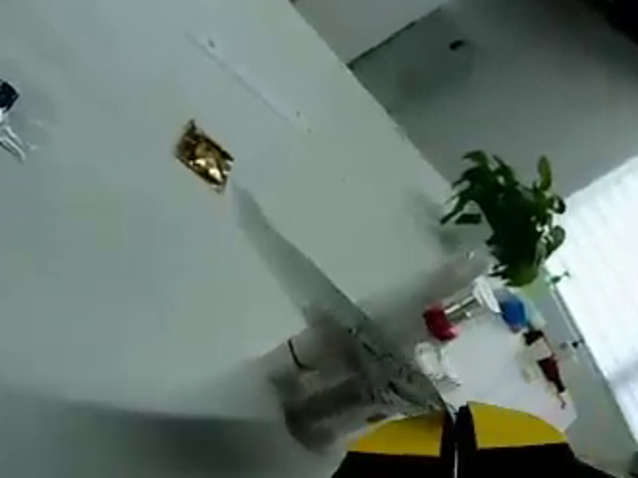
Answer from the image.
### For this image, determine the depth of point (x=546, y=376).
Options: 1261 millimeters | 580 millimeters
1261 millimeters

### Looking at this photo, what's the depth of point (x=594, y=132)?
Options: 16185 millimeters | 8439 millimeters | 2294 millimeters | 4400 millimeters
2294 millimeters

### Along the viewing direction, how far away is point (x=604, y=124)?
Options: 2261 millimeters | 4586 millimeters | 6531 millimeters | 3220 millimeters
2261 millimeters

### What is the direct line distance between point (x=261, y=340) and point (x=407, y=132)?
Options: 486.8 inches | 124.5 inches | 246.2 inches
124.5 inches

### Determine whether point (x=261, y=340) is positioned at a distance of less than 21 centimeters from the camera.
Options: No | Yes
No

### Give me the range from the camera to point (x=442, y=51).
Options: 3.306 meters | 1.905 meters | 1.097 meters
3.306 meters

